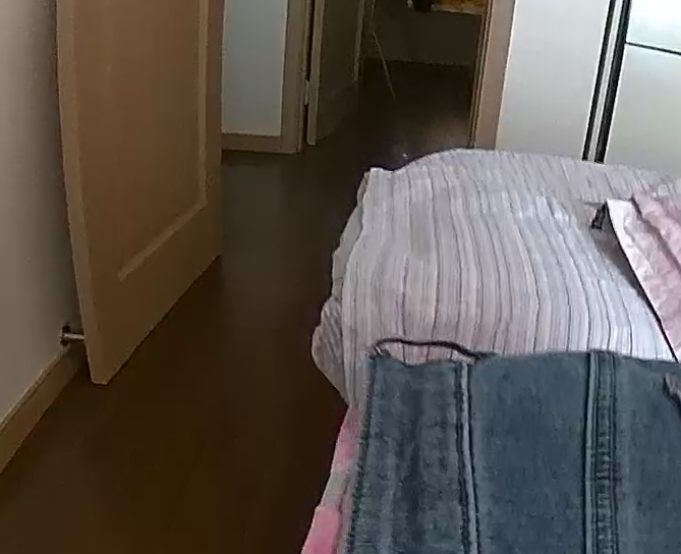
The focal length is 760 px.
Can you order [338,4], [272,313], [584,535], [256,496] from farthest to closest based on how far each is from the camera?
[338,4], [272,313], [256,496], [584,535]

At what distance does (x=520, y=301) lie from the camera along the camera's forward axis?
0.674 meters

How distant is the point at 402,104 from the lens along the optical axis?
4.000 m

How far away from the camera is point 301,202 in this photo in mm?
2816

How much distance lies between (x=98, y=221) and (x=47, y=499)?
2.119ft

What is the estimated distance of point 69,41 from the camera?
149.9cm

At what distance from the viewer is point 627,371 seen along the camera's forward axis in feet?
0.859

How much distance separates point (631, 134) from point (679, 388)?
75.33 inches

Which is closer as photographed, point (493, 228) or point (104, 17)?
point (493, 228)

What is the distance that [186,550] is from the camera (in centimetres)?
126.3

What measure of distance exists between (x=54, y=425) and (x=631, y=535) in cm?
159.2

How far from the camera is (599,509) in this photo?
0.202 m

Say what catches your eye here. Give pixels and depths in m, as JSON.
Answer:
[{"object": "bed", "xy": [499, 260], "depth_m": 0.729}]

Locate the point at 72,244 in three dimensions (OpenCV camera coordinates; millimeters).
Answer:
(-613, -92, 1672)

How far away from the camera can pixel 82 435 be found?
155.8cm

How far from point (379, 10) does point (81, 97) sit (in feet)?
9.463

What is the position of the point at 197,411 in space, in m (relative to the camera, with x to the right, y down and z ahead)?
(-0.318, 0.285, 1.642)

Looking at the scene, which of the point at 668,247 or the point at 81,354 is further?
the point at 81,354
